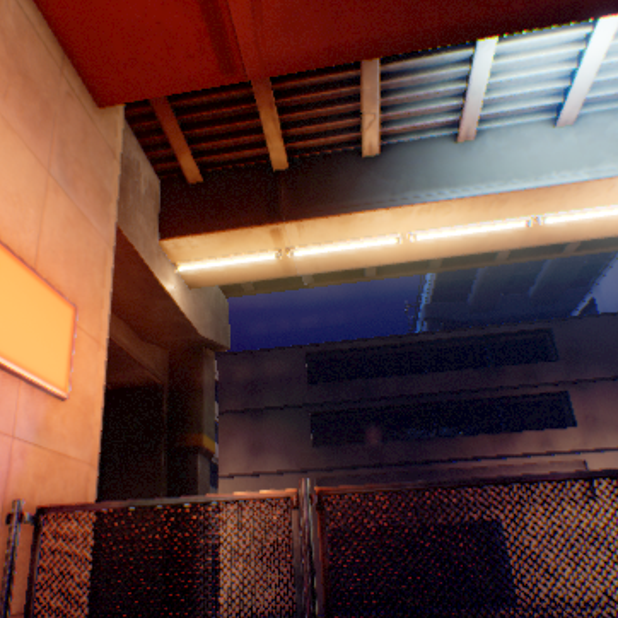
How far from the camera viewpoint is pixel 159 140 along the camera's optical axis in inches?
415

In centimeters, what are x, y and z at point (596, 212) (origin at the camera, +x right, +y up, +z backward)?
(545, 180, -1112)

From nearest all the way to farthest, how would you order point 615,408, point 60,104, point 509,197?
point 60,104, point 509,197, point 615,408

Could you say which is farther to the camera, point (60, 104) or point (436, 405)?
point (436, 405)

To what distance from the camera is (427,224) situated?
434 inches

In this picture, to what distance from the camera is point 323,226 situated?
35.3 feet

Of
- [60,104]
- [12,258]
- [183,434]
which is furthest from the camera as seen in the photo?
[183,434]

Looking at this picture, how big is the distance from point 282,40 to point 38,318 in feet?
14.8

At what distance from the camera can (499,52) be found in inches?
376

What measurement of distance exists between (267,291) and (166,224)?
5668 mm

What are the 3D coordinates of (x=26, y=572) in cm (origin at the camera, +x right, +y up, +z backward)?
(-259, -241, -465)

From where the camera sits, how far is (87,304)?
6550mm

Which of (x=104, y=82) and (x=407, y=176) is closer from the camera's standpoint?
(x=104, y=82)

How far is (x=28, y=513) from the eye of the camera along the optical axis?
14.6ft

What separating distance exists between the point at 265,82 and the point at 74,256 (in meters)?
4.59

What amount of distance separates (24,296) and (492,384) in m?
22.9

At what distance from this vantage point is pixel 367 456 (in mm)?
24094

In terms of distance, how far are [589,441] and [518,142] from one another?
17304 mm

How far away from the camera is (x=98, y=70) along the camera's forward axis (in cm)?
713

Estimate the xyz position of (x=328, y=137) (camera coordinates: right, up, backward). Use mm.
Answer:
(322, 3241, -10763)

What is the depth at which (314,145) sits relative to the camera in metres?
11.1

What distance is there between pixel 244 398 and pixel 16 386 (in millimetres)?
21241
